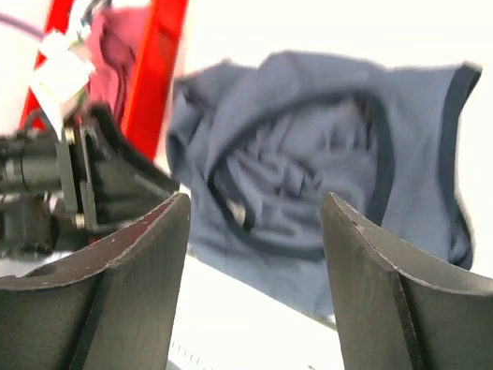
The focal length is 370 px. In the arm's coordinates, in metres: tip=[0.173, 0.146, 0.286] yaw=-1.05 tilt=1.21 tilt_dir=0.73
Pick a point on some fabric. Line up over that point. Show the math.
Fabric: pixel (292, 130)
Going straight down, the gripper lands at: (385, 232)
Gap right in the image ≈ -0.077 m
Gap up in the image ≈ 0.107 m
Image right, in the arm's axes = (cos(yaw), sin(yaw)) = (cos(-1.05), sin(-1.05)) = (0.498, -0.867)
Image up, in the arm's axes = (-sin(yaw), cos(yaw)) = (0.867, 0.498)
Move = gap right * image right + gap up * image up = -0.077 * (0.498, -0.867) + 0.107 * (0.867, 0.498) = (0.054, 0.120) m
Target = tip + move = (0.173, 0.146) + (0.054, 0.120) = (0.227, 0.266) m
Distance to move = sqrt(0.054^2 + 0.120^2) = 0.132 m
Lined up already (within 0.02 m)? 0.132 >= 0.02, so no
